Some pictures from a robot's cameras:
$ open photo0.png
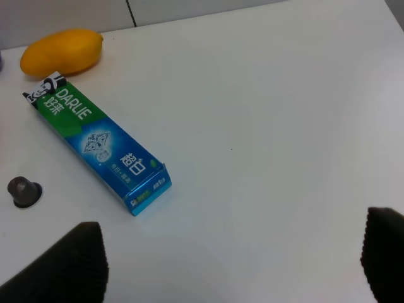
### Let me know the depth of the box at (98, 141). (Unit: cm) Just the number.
44.5

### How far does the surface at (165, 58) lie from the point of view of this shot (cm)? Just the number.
58.6

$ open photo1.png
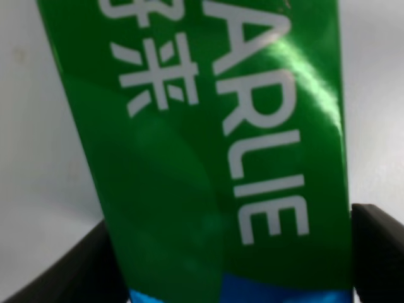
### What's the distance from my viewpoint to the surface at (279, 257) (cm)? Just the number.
9.2

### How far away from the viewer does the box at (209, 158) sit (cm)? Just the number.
8.5

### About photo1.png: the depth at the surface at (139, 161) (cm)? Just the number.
8.4

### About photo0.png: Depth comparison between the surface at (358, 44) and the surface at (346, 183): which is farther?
surface at (358, 44)

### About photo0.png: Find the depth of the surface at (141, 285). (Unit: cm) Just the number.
38.2

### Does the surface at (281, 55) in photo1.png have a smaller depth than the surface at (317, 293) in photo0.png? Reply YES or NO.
YES

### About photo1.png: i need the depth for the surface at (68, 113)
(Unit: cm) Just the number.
12.5

